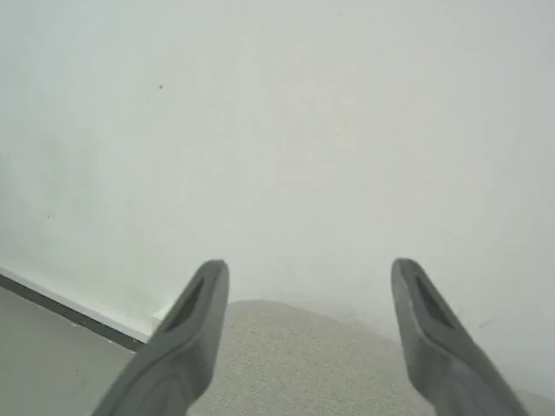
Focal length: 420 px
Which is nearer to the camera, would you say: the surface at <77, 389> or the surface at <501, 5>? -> the surface at <501, 5>
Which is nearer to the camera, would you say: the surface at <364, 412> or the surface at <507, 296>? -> the surface at <364, 412>
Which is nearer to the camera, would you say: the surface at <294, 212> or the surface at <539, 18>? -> the surface at <539, 18>
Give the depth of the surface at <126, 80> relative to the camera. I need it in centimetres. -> 67.6cm
